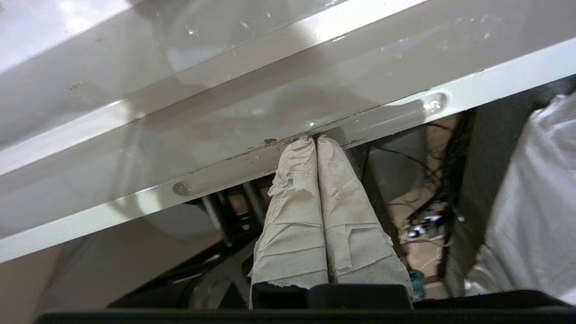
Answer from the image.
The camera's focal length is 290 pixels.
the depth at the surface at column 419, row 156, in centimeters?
about 97.7 centimeters
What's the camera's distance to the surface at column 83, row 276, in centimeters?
about 70.5 centimeters
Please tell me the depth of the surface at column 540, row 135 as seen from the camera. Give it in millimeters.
about 547 millimeters
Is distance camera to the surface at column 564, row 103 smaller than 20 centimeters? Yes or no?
no
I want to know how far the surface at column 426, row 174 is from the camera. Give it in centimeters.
about 104.0 centimeters
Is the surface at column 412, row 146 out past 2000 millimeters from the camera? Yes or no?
no
